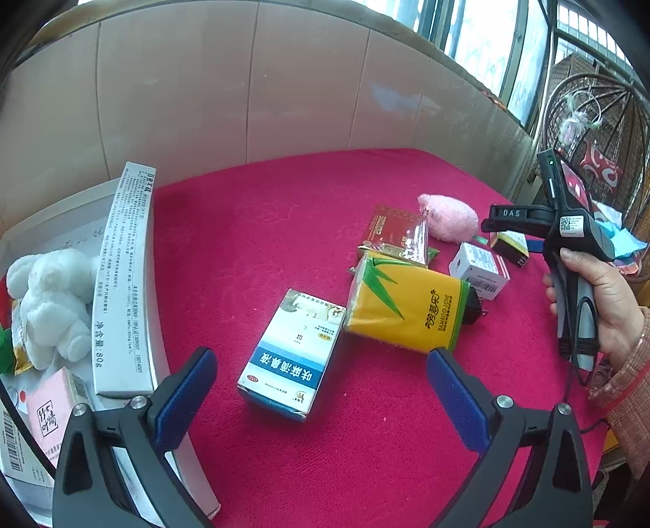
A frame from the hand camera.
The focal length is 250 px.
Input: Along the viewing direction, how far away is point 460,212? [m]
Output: Roughly 0.233m from the viewpoint.
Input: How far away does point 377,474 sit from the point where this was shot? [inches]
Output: Depth: 4.0in.
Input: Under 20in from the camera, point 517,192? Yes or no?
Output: No.
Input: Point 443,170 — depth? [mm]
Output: 444mm from the camera.
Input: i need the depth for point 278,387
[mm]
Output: 108mm, roughly.
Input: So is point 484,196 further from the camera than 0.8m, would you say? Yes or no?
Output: No.
